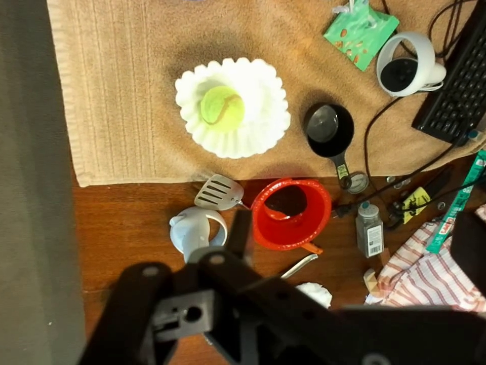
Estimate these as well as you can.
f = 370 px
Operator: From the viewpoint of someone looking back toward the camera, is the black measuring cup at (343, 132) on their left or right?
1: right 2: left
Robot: 2
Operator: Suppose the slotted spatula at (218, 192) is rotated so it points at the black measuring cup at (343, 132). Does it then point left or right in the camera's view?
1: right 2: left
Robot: 1
